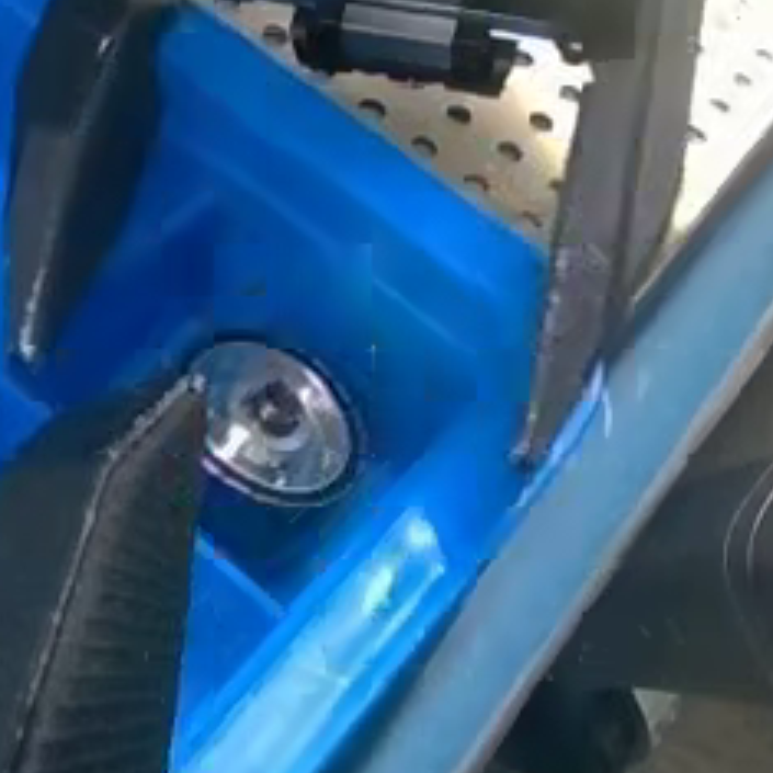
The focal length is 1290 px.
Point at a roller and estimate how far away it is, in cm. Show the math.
Pixel: (254, 422)
Endpoints: (267, 348), (288, 505)
Span in pixels = sqrt((288 - 267)**2 + (505 - 348)**2) = 158 px
True span ~ 2.7 cm
Depth = focal length * true span / span in pixels = 1290 * 2.7 / 158 = 22.0 cm
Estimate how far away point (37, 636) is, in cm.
6.9
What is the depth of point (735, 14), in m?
0.369
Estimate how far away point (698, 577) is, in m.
0.478
